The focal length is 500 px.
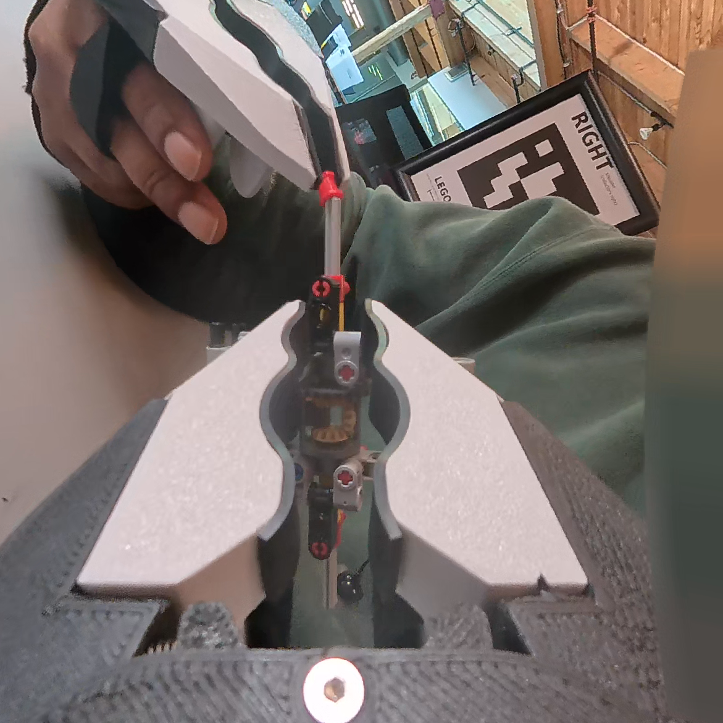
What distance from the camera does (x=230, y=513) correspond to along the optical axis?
0.238 ft

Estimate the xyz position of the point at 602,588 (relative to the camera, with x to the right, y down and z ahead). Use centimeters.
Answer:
(3.1, 2.9, 6.6)

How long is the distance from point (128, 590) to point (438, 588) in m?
0.041

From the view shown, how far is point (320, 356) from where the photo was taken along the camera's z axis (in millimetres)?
143

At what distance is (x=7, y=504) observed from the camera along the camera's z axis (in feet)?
0.479

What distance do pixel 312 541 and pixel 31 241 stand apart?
17.2 cm

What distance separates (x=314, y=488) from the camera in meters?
0.148

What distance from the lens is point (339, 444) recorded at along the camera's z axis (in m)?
0.147

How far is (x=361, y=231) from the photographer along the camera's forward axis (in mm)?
414

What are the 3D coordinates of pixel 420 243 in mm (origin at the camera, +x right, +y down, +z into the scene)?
(45, -94, 399)

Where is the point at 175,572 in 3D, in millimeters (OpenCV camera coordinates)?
(-25, 28, 65)

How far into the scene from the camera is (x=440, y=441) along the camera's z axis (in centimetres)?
8.7

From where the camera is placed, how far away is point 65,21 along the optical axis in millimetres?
174

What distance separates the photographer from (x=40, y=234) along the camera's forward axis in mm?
210
